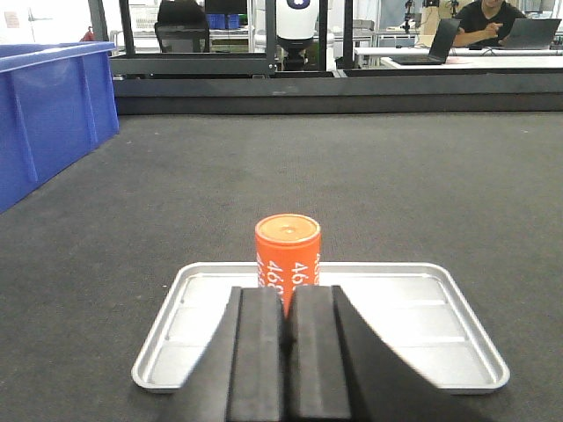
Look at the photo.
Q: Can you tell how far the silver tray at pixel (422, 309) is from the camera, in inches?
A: Roughly 13.6in.
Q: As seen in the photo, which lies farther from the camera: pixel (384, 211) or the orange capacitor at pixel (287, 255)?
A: Pixel (384, 211).
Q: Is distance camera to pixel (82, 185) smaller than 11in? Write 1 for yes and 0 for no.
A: 0
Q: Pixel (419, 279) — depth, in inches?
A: Roughly 15.1in.
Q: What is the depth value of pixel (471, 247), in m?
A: Roughly 0.435m.
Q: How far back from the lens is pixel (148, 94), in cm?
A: Roughly 99.7cm.
